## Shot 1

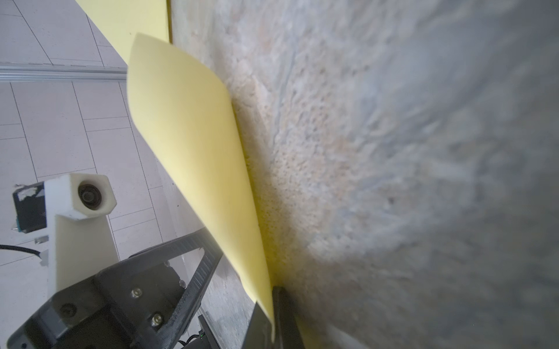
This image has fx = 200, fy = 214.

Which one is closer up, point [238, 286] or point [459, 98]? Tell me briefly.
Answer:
Looks like point [459, 98].
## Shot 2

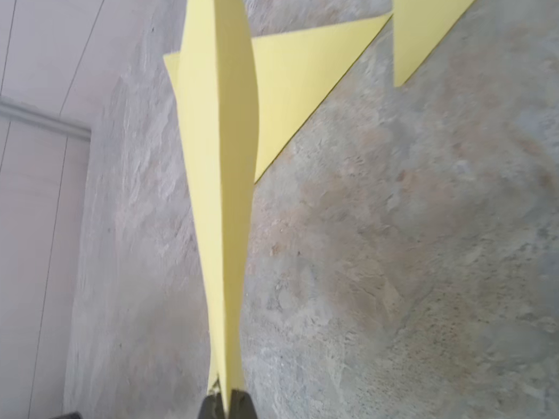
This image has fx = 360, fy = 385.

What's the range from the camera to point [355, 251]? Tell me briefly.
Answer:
Somewhere near 20 centimeters.
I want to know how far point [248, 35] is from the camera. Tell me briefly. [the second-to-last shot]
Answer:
Depth: 7 centimeters.
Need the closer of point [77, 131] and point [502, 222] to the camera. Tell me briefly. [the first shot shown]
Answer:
That would be point [502, 222].
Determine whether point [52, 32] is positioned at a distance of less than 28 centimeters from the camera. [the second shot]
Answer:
No.
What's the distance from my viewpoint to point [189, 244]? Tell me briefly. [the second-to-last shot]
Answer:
The camera is 15 centimeters from point [189, 244].
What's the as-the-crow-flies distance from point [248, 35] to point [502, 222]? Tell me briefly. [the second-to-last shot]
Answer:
Somewhere around 8 centimeters.
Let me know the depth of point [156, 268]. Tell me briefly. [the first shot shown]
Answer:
Estimated at 15 centimeters.
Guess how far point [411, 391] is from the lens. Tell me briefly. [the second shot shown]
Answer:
It's 17 centimeters away.
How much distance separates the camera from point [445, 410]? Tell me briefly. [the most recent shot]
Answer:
About 16 centimeters from the camera.
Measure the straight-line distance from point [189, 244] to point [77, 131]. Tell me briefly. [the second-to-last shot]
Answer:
roughly 79 centimeters
